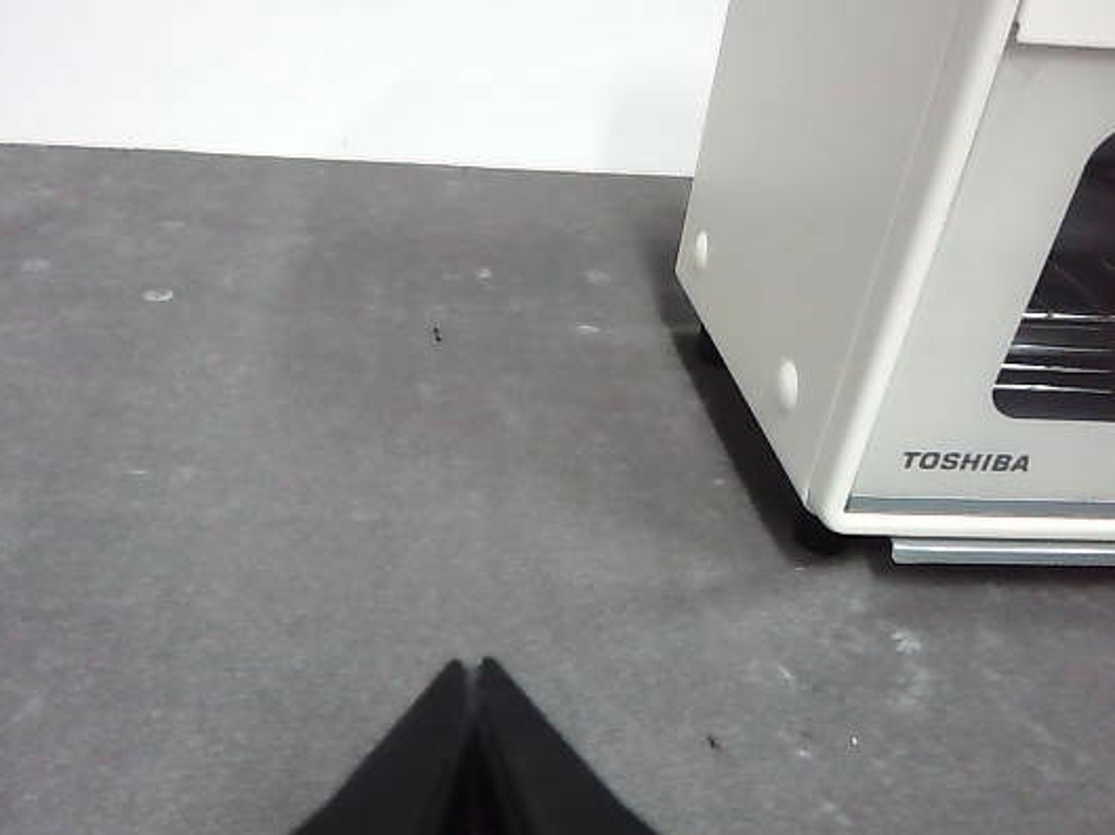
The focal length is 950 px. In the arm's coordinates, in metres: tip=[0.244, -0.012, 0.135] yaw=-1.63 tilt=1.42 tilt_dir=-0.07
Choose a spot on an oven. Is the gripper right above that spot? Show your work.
Oven: at (838, 223)
Going straight down, the gripper lands: below the image
Gap right in the image ≈ 0.111 m
Gap up in the image ≈ 0.200 m
Image right, in the arm's axes = (cos(yaw), sin(yaw)) = (cos(-1.63), sin(-1.63)) = (-0.059, -0.998)
Image up, in the arm's axes = (-sin(yaw), cos(yaw)) = (0.998, -0.059)
Move = gap right × image right + gap up × image up = 0.111 × (-0.059, -0.998) + 0.200 × (0.998, -0.059) = (0.193, -0.123) m
Goal = tip + move = (0.244, -0.012) + (0.193, -0.123) = (0.437, -0.135) m
Length of the move = √(0.193² + (-0.123)²) = 0.229 m
Lined up (within 0.02 m)? 0.229 ≥ 0.02, so no
